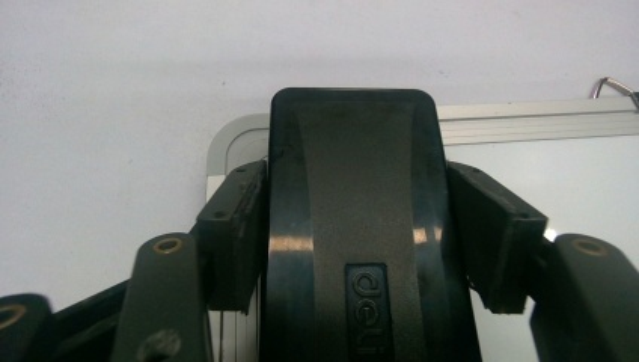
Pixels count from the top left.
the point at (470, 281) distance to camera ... 73 mm
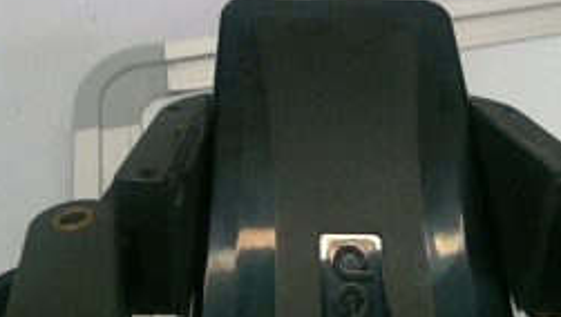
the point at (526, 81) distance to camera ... 134 mm
